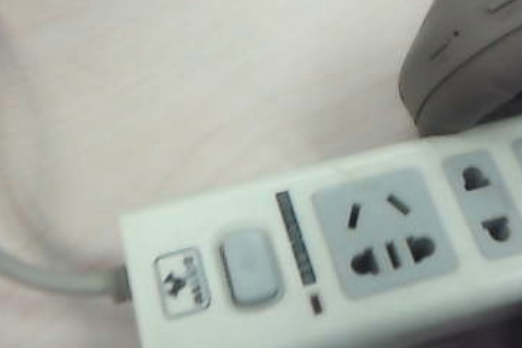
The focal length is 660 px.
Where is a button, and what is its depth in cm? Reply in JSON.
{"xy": [250, 269], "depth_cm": 18.0}
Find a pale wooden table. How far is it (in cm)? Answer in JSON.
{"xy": [176, 3], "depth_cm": 26.8}
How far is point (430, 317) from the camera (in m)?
0.177
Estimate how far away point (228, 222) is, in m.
0.186
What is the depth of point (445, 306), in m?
0.177
